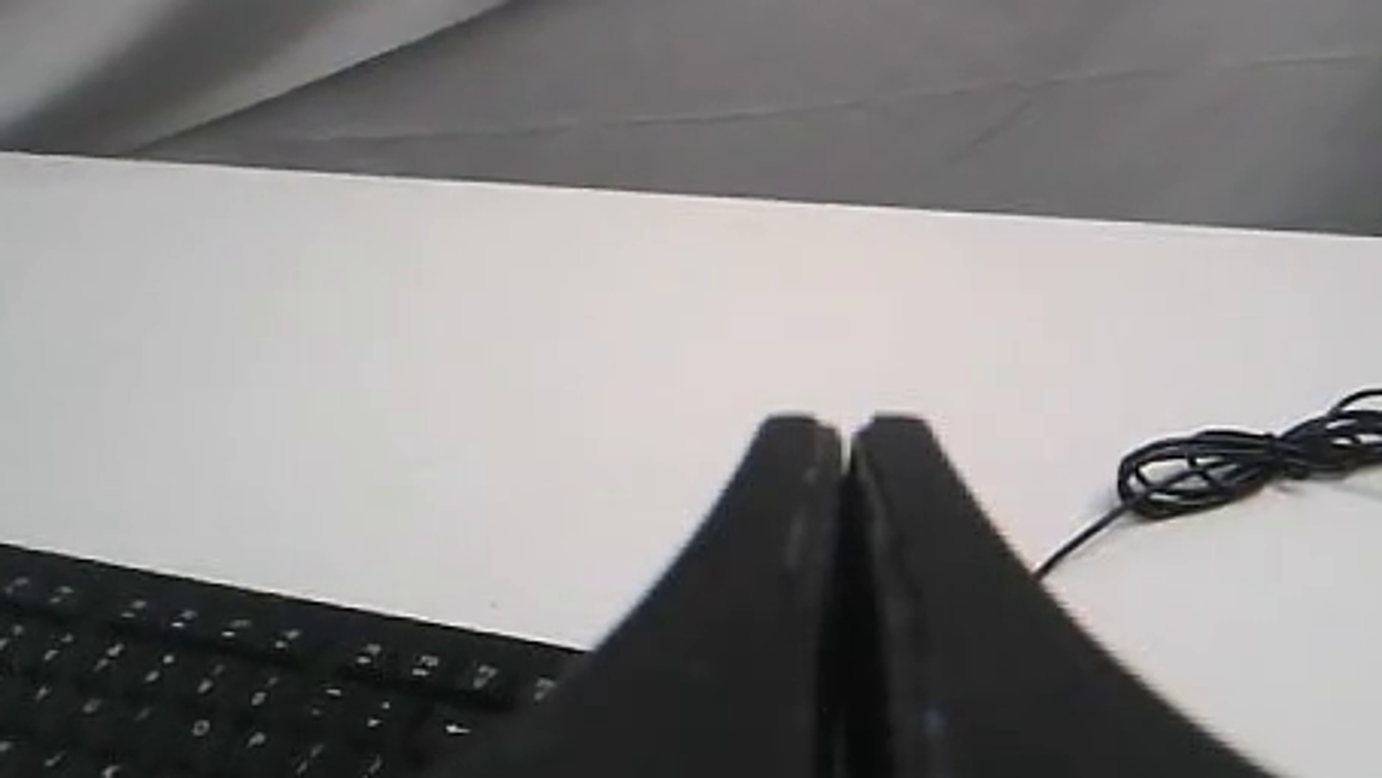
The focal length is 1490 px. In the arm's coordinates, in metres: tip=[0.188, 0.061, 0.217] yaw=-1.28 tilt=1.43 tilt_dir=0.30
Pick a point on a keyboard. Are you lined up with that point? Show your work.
Keyboard: at (92, 736)
Going straight down, the gripper lands: below the image
Gap right in the image ≈ -0.219 m
Gap up in the image ≈ 0.206 m
Image right, in the arm's axes = (cos(yaw), sin(yaw)) = (cos(-1.28), sin(-1.28)) = (0.287, -0.958)
Image up, in the arm's axes = (-sin(yaw), cos(yaw)) = (0.958, 0.287)
Move = gap right × image right + gap up × image up = -0.219 × (0.287, -0.958) + 0.206 × (0.958, 0.287) = (0.134, 0.269) m
New position = tip + move = (0.188, 0.061) + (0.134, 0.269) = (0.322, 0.330) m
Distance to move = √(0.134² + 0.269²) = 0.301 m
Lined up (within 0.02 m)? 0.301 ≥ 0.02, so no
